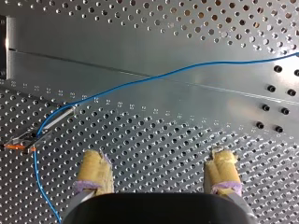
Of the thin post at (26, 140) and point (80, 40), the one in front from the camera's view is the thin post at (26, 140).
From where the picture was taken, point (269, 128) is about 44.2 cm away.
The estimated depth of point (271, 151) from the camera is 45.3 cm.
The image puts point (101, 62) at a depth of 44.5 cm.
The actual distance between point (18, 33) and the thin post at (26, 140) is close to 18.9 cm.
